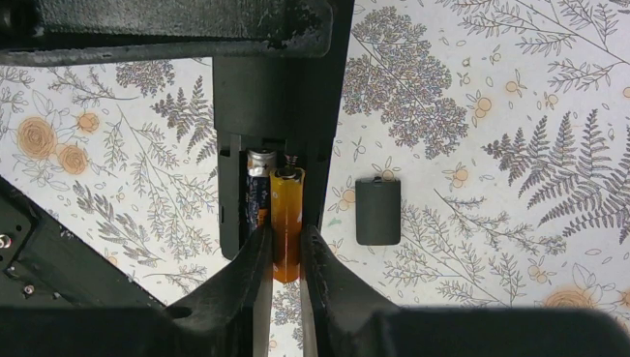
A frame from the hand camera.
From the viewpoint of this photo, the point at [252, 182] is 137 millimeters away.
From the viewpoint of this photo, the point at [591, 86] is 342 millimeters away.
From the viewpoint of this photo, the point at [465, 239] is 369 millimeters away.
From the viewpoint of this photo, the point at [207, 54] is 102 millimeters away.
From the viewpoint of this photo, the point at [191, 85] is 359 millimeters away.
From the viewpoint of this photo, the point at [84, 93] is 365 millimeters away.
